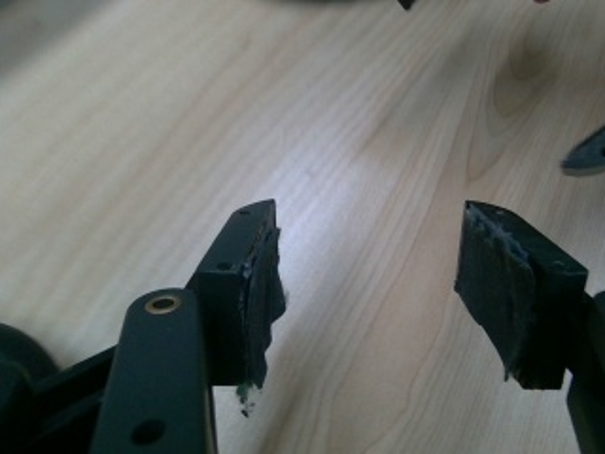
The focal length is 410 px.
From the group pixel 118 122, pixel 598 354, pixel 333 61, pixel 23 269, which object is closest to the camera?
pixel 598 354

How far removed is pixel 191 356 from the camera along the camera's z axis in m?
0.062

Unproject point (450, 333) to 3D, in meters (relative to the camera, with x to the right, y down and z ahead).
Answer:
(0.054, 0.039, 0.145)

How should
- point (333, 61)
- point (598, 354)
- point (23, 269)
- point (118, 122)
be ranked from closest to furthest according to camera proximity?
point (598, 354)
point (23, 269)
point (118, 122)
point (333, 61)

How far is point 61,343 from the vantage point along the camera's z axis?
140 mm

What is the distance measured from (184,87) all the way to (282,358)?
5.30 inches

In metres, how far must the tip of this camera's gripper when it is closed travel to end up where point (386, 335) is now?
0.051

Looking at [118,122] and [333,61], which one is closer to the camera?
[118,122]

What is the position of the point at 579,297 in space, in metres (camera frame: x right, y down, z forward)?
(0.048, 0.012, 0.068)

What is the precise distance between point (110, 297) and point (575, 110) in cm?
23.1

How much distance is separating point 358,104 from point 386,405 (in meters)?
0.134

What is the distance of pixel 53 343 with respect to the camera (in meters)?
0.140

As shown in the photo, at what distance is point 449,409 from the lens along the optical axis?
13.3 cm

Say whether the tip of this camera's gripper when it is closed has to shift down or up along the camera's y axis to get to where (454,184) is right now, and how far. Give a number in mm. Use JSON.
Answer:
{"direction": "up", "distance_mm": 21}

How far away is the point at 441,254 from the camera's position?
0.160 m

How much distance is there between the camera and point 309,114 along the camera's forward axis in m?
0.193

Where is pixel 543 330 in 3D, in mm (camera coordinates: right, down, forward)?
(43, 19, 71)

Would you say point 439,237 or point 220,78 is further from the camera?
point 220,78

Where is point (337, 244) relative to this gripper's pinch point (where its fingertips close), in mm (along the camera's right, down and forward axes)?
(-3, 5, 50)

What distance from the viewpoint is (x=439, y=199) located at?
0.567 ft

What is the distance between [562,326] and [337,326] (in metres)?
0.085

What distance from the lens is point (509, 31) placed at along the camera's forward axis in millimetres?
231

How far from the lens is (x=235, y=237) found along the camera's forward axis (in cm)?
8.8

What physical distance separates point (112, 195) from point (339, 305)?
0.327ft

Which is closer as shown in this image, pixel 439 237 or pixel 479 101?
pixel 439 237

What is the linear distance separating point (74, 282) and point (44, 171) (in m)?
0.054

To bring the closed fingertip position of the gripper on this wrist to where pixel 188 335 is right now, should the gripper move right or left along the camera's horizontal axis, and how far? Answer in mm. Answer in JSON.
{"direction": "left", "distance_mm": 35}
